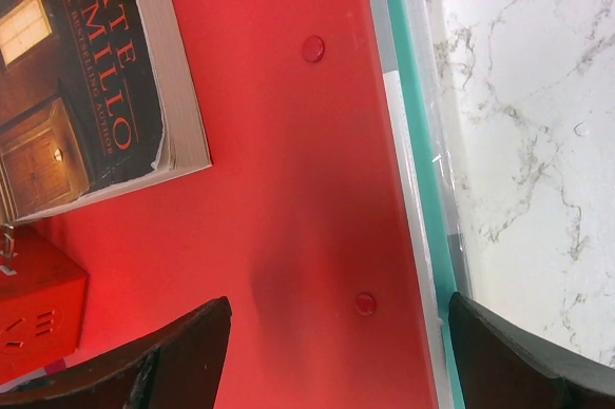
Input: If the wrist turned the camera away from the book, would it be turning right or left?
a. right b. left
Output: a
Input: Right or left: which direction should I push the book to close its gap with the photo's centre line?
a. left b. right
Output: b
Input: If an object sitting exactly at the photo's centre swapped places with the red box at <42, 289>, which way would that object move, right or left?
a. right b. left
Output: b
